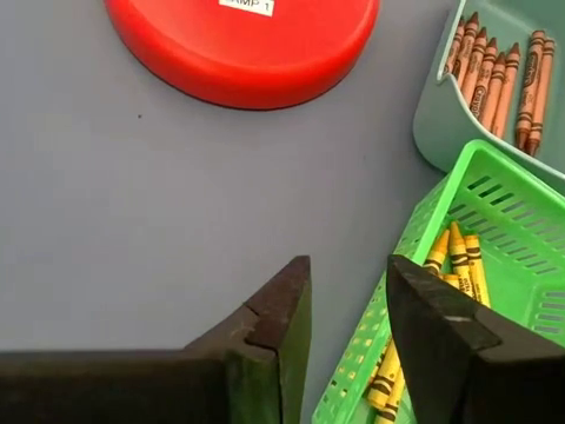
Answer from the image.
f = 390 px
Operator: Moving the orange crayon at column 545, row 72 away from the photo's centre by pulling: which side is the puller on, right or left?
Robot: Right.
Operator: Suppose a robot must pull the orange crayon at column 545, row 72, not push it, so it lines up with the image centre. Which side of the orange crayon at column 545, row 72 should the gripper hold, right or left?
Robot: Left.
